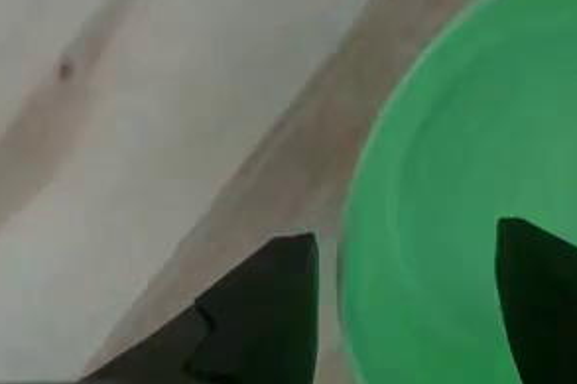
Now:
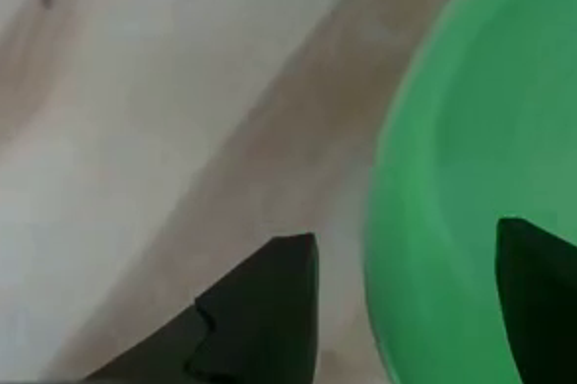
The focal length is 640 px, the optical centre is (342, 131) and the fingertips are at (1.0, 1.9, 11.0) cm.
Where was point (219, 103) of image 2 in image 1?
[212, 163]
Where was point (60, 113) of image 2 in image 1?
[72, 175]
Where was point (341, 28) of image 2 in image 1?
[317, 99]
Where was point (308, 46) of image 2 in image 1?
[291, 112]
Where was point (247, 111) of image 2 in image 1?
[237, 169]
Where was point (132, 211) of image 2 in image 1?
[133, 261]
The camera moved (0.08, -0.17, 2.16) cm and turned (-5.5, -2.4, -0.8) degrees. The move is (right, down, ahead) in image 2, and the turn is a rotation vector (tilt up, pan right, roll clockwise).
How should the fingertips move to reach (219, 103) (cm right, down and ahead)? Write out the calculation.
In image 1: (212, 163)
Lens distortion: small
With the camera's turn undone = (212, 163) rotated by (5.5, 2.4, 0.8) degrees = (240, 100)
Disparity in x = 240 − 219 = 21 px
Pixels from centre = 240 − 342 = -102 px
Depth = (focal length × move right − pixels from centre × move ahead) / disparity = (640 × 0.08 − (-102) × 2.16) / 21 = (51.2 − (-220.32)) / 21 = 271.52 / 21 = 12.9 cm
Right of the camera = (x − centre x) × depth / focal length = (219 − 342) × 12.9 / 640 = -2.5 cm
Down from the camera = (y − centre y) × depth / focal length = (103 − 131) × 12.9 / 640 = -0.6 cm
From the fingertips = (right, down, depth) − fingertips = (-2.5, -0.6, 12.9) − (1.0, 1.9, 11.0) = (-3.5, -2.5, 1.9) cm
Between the fingers? no
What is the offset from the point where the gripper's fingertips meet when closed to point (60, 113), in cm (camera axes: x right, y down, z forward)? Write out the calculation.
In image 1: (72, 175)
Lens distortion: small
With the camera's turn undone = (72, 175) rotated by (5.5, 2.4, 0.8) degrees = (103, 110)
Disparity in x = 103 − 60 = 43 px
Pixels from centre = 103 − 342 = -239 px
Depth = (focal length × move right − pixels from centre × move ahead) / disparity = (640 × 0.08 − (-239) × 2.16) / 43 = (51.2 − (-516.24)) / 43 = 567.44 / 43 = 13.2 cm
Right of the camera = (x − centre x) × depth / focal length = (60 − 342) × 13.2 / 640 = -5.8 cm
Down from the camera = (y − centre y) × depth / focal length = (113 − 131) × 13.2 / 640 = -0.4 cm
From the fingertips = (right, down, depth) − fingertips = (-5.8, -0.4, 13.2) − (1.0, 1.9, 11.0) = (-6.8, -2.3, 2.2) cm
Between the fingers? no
